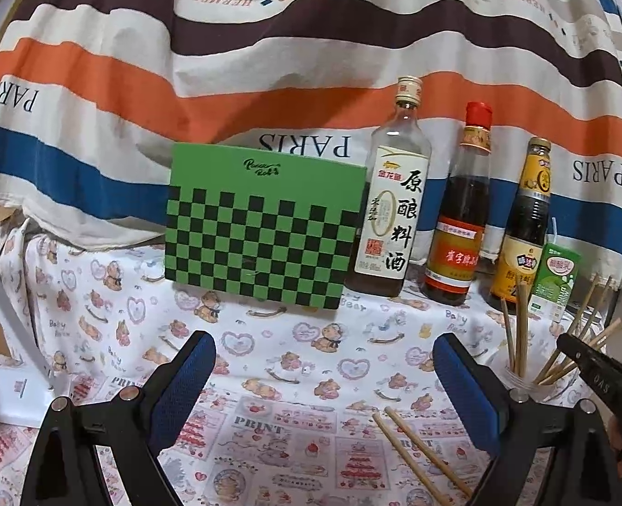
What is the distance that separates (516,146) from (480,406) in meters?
0.360

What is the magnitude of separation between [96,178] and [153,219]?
9.5 cm

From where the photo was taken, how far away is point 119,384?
0.266m

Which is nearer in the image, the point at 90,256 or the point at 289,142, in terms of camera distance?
the point at 90,256

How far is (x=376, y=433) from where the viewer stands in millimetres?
269

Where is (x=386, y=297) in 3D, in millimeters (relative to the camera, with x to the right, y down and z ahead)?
(86, 50, 311)

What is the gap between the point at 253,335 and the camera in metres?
0.283

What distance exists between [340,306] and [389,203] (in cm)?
11.8

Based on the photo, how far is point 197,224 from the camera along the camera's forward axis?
236mm

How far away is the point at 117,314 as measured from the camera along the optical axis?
0.928 ft

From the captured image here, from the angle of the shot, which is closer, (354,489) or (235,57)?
(354,489)

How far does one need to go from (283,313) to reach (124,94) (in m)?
0.305

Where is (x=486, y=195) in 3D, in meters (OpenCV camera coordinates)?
(0.211, -0.069, 0.290)

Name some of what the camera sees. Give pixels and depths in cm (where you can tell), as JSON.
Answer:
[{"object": "green checkered box", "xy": [263, 229], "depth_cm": 23.7}, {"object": "clear cup", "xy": [524, 383]}, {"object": "green drink carton", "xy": [556, 281], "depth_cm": 29.3}]

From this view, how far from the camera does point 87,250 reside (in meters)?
0.271

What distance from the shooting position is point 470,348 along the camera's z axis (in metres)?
0.295

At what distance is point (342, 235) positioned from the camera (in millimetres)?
239

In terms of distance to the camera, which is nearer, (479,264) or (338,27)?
(338,27)
